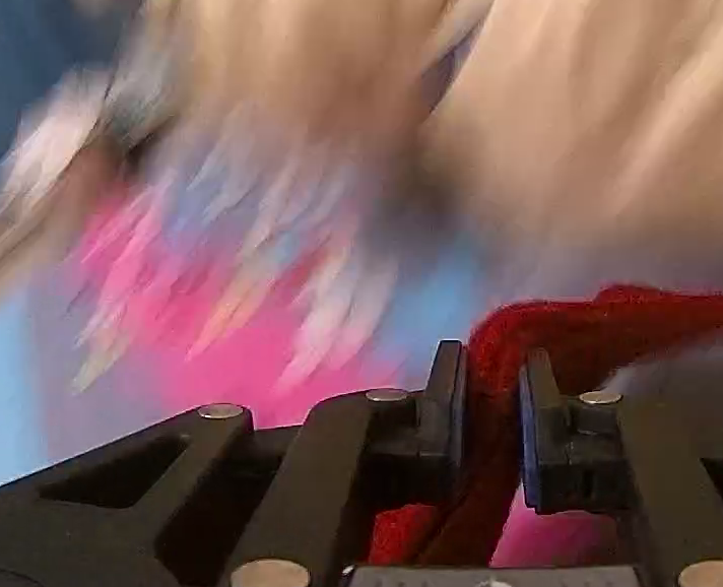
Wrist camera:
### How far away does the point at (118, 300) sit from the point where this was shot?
82.2 centimeters

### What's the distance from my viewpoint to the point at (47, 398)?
70.0 centimeters

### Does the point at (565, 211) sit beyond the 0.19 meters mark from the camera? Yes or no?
Yes

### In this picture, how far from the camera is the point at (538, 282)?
38.1 centimeters

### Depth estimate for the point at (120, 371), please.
63.8 centimeters

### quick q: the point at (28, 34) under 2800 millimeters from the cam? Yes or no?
Yes

